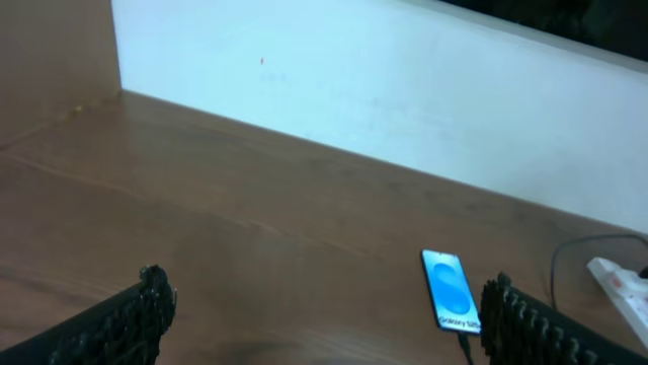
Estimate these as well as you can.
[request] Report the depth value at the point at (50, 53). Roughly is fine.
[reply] 61 centimetres.
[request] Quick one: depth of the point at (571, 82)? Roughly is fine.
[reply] 71 centimetres.
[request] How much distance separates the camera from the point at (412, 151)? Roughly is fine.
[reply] 84 centimetres.
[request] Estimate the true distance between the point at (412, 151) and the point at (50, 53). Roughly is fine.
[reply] 79 centimetres.
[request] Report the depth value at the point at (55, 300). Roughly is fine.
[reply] 39 centimetres.
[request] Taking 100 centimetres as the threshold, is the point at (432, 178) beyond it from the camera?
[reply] No.
